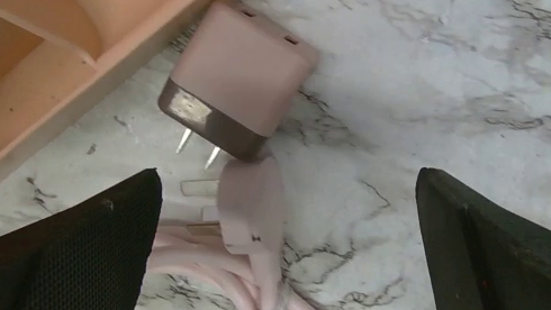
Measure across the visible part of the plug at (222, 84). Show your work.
True size ≈ 3.9 cm
Opposite edges: (180, 58), (279, 120)
Size in pixels = √((279 − 180)² + (120 − 58)²) = 117 px
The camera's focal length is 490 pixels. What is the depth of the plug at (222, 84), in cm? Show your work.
Depth = focal length × true size / size in pixels = 490 × 3.9 / 117 = 16.3 cm
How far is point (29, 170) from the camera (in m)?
0.217
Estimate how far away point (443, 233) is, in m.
0.123
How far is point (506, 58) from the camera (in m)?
0.177
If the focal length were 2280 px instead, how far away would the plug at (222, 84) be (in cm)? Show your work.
Depth = focal length × true size / size in pixels = 2280 × 3.9 / 117 = 76.0 cm
